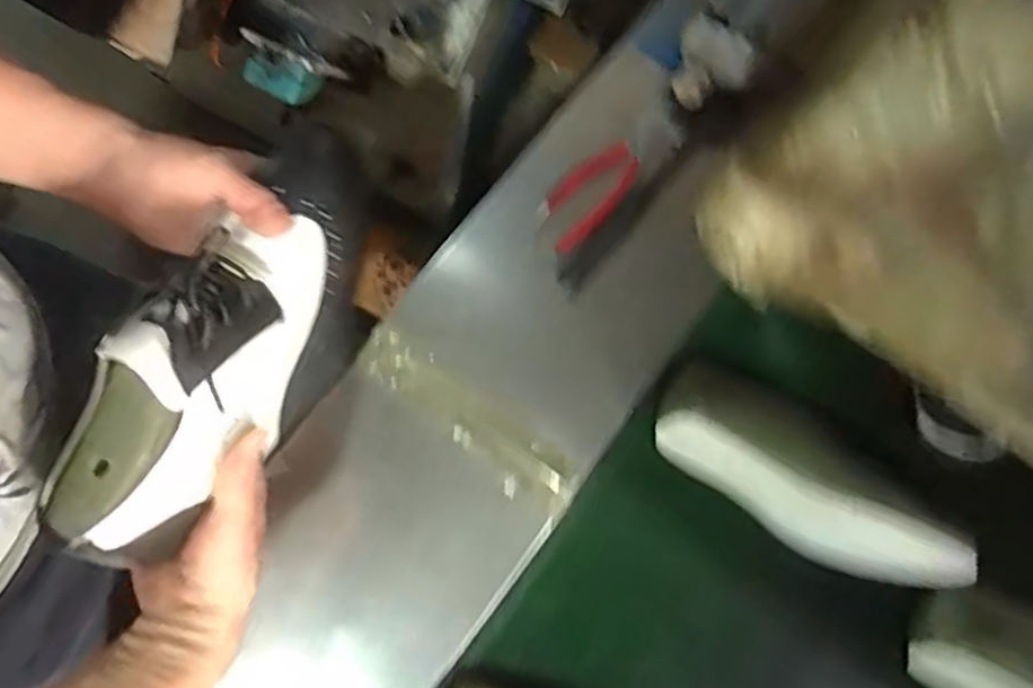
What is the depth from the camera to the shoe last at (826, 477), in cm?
63.5
